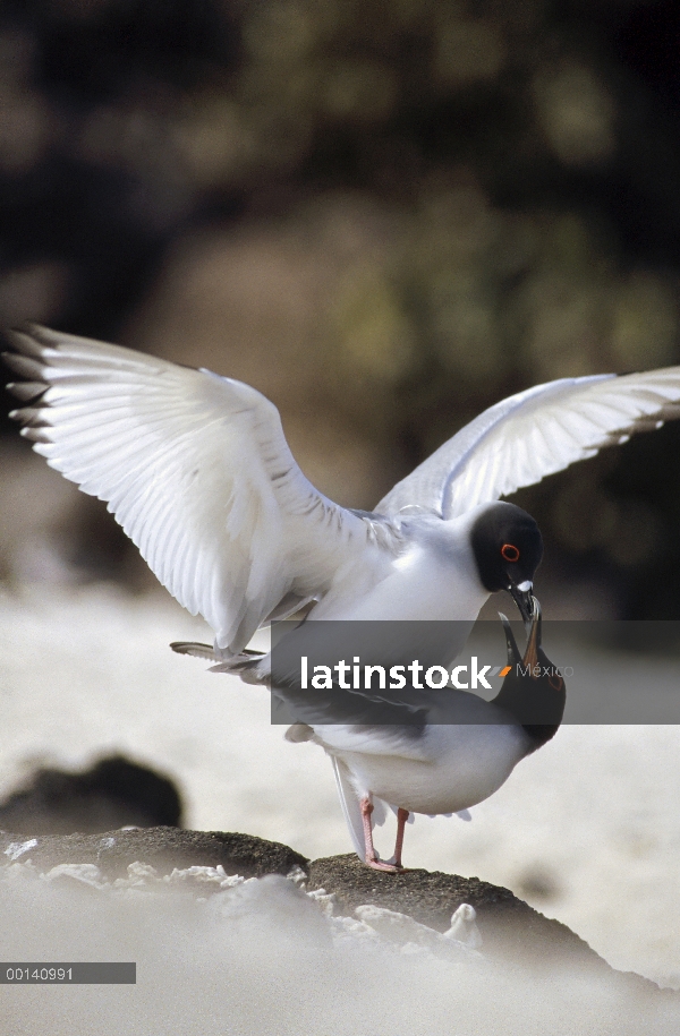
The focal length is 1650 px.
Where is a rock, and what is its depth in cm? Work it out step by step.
Position in the image: (455, 891)
Endpoints: (312, 864), (655, 986)
Size in the image = sqrt((655 - 312)^2 + (986 - 864)^2) = 364 px
Real size: about 31.0 cm
Depth = focal length * real size / size in the image = 1650 * 31.0 / 364 = 140.5 cm
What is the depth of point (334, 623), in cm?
147.5
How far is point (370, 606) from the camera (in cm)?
145.4
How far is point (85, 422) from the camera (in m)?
1.335
